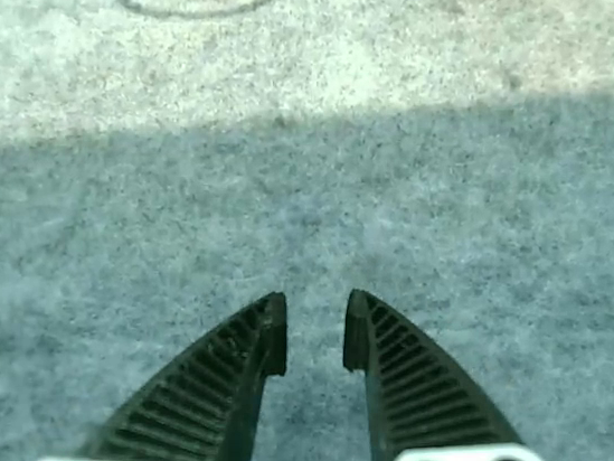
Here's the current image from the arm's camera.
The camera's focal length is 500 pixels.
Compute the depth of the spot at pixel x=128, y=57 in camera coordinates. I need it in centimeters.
18 centimeters.

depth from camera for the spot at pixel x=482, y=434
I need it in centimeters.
8 centimeters.

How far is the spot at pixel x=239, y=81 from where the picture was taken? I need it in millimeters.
170 millimeters.

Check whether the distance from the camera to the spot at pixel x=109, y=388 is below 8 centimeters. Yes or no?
No.

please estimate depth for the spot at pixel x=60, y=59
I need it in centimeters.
18 centimeters.

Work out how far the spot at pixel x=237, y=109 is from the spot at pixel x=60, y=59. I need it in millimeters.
68 millimeters.

